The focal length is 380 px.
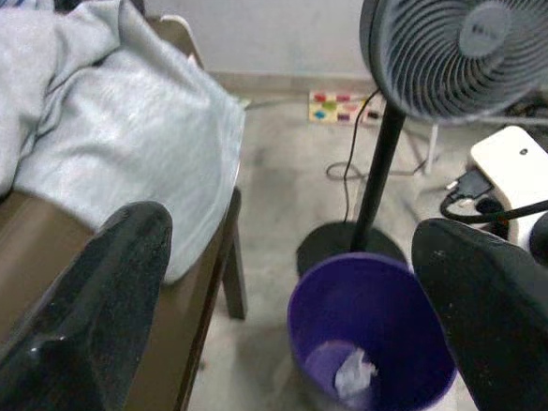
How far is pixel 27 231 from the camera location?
0.205 meters

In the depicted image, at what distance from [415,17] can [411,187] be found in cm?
84.3

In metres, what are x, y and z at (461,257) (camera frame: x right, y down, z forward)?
(0.040, 0.011, 0.081)

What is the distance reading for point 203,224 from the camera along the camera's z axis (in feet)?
0.995

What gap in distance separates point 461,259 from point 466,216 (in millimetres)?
217

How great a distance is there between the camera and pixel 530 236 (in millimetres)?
252

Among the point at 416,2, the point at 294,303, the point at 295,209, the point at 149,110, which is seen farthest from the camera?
the point at 295,209

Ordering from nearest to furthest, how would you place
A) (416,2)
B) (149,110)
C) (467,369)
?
1. (467,369)
2. (149,110)
3. (416,2)

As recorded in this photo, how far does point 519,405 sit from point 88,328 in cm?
7.1

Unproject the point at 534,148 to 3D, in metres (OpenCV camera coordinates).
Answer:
(0.176, -0.038, 0.259)

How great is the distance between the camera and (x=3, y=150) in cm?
20.3

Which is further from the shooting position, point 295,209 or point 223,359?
point 295,209

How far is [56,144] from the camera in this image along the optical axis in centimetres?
23.3

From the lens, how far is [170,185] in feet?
0.899

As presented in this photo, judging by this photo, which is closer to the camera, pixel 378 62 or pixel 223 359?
pixel 378 62

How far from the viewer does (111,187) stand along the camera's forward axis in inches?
9.58

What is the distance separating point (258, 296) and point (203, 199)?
70.0 cm

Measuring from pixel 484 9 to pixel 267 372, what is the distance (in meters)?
0.773

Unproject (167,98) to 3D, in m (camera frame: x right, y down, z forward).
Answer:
(-0.077, -0.077, 0.274)

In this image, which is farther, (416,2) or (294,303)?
(294,303)

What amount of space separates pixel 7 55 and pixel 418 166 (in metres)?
1.249

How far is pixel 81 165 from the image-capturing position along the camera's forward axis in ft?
0.768

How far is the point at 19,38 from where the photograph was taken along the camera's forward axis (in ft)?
0.759
